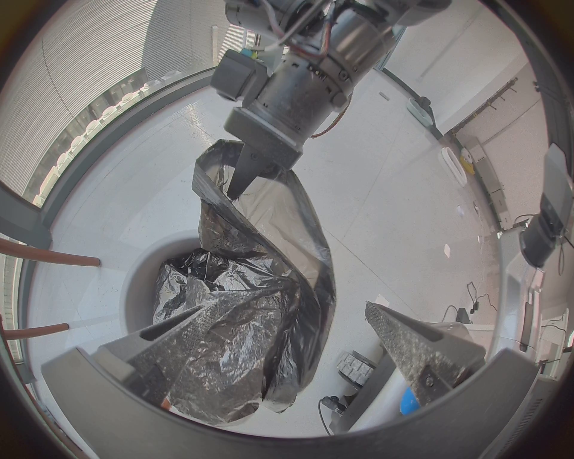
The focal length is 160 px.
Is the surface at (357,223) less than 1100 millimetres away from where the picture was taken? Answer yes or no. yes
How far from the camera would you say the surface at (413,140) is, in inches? about 30.7 inches
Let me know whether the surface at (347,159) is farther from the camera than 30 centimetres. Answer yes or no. yes
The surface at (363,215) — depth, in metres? about 0.509 metres
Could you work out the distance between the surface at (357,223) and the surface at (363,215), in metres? about 0.045 metres
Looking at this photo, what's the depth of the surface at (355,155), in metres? about 0.576 metres
